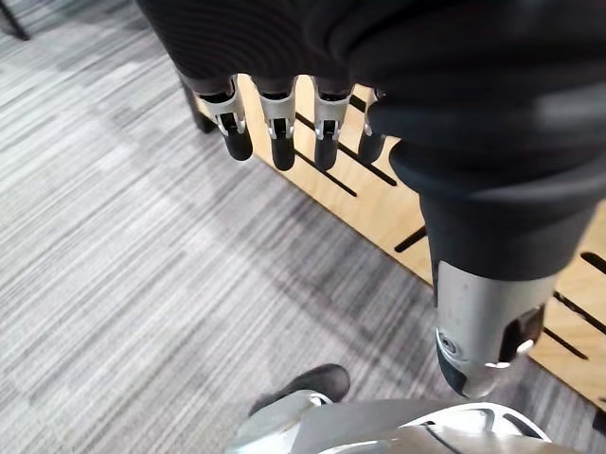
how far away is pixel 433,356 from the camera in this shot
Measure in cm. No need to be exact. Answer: Pixel 433,356 sits 60 centimeters from the camera.
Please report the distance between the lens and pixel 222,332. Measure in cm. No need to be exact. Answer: The camera's distance to pixel 222,332 comes out to 57 centimeters.
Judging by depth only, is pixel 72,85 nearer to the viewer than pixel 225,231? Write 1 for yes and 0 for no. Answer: 0
